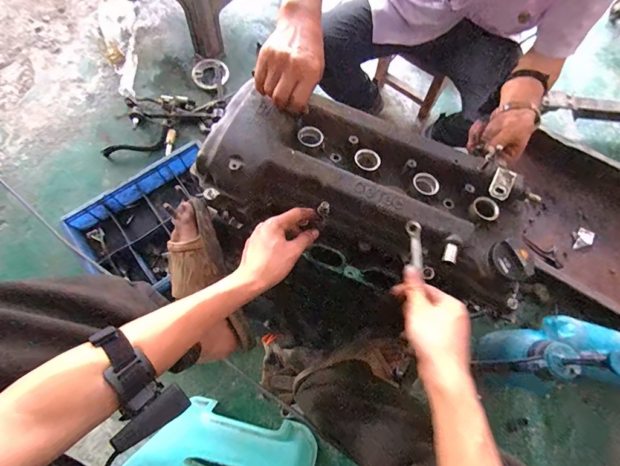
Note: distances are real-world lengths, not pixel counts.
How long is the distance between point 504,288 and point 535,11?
0.583 metres

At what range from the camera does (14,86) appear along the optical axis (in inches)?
42.78

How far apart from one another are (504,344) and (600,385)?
37.8 cm

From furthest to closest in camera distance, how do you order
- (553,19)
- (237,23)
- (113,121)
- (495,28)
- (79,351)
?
(237,23)
(113,121)
(495,28)
(553,19)
(79,351)

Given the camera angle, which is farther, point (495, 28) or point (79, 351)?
point (495, 28)

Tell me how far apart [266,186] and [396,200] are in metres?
0.176

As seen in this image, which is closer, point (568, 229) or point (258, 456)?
point (258, 456)

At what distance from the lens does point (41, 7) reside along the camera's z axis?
48.50 inches

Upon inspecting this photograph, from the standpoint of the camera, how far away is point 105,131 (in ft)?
3.656

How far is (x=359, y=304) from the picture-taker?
75.2 centimetres

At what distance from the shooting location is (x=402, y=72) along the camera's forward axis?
1.297m

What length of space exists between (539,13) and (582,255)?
30.00 inches

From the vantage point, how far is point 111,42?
1188mm

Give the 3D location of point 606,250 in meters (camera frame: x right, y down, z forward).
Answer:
(0.914, 0.053, 1.102)

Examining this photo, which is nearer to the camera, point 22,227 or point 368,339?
point 368,339

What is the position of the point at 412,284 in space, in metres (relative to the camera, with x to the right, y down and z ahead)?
(0.120, 0.060, 0.420)

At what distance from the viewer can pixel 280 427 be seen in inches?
33.67

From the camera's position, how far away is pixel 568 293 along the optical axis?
100.1 centimetres

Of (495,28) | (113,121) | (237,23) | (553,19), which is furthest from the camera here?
(237,23)

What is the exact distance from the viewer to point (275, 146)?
0.497 metres

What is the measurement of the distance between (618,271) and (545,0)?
862 millimetres

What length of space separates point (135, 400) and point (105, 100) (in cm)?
111.9

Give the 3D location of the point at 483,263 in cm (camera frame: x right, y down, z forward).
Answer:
(22.3, 3.9, 45.9)
